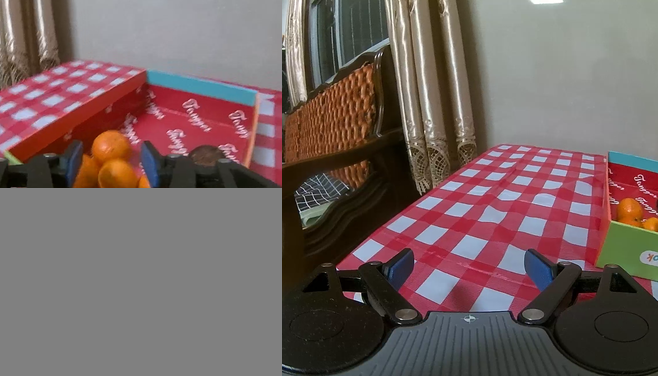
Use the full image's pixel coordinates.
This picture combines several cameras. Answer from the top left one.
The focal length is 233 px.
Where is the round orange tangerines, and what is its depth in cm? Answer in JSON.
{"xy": [111, 148], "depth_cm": 21.4}
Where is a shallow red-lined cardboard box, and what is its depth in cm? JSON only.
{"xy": [201, 86], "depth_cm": 29.6}
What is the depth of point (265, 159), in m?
0.216
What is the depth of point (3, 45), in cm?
62.6
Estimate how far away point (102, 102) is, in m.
0.268
